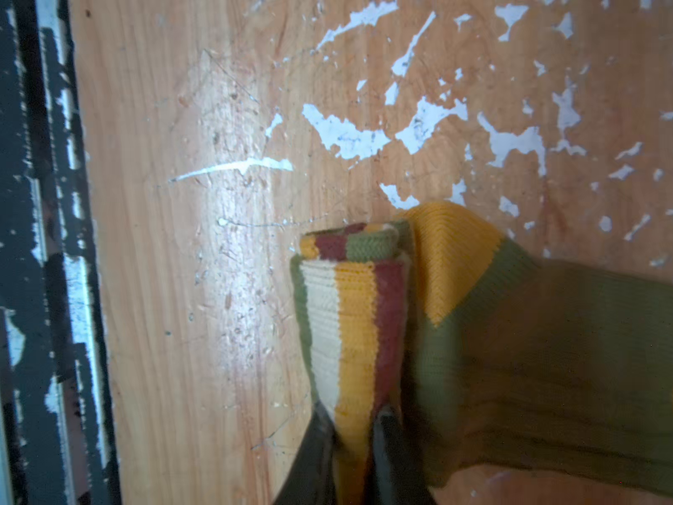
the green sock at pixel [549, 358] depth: 0.12 meters
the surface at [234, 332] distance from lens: 0.13 meters
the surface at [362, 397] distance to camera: 0.08 meters
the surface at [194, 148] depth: 0.13 meters
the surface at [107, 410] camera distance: 0.14 meters
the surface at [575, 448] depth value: 0.12 meters
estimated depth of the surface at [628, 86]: 0.11 meters
